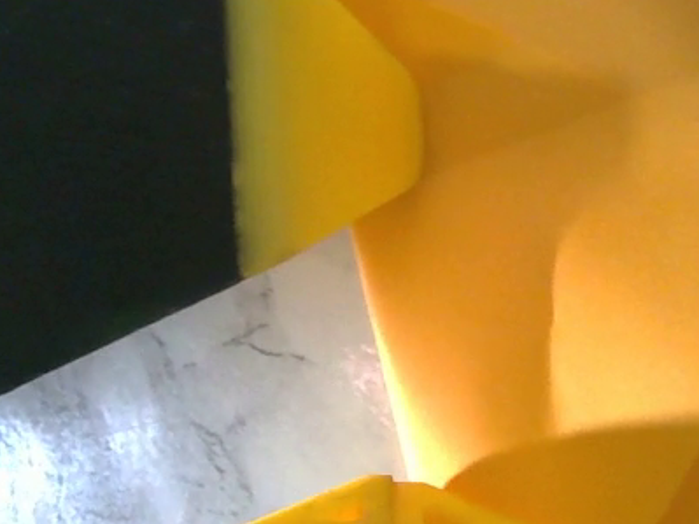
### For my depth test, please say which of point [226, 134] and point [389, 102] is the farther object.
point [389, 102]

### Estimate how far point [477, 81] lies from point [575, 423] in the physical scene.
4.8 cm

### Determine whether point [477, 81] is positioned at a distance of less than 4 cm from the camera.
no

### How far does the camera sit from point [619, 463]?
8.5 cm

